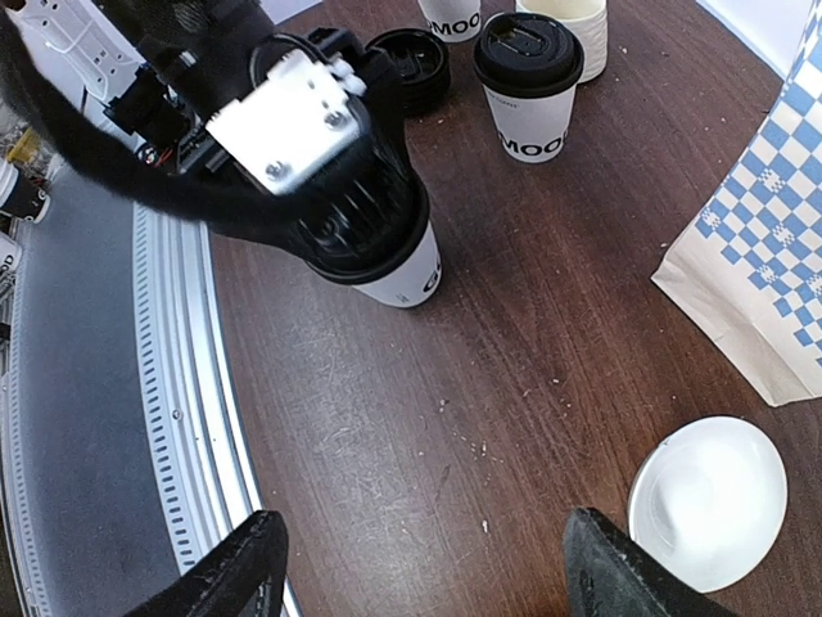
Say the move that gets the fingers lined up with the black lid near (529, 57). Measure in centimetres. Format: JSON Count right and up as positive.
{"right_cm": 7.9, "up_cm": 14.2}
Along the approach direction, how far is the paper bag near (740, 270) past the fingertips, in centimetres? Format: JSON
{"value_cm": 14.1}
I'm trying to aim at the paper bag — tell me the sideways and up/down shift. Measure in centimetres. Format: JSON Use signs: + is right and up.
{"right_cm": 19.2, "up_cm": 2.1}
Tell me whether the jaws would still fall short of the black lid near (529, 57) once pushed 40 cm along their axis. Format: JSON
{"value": false}
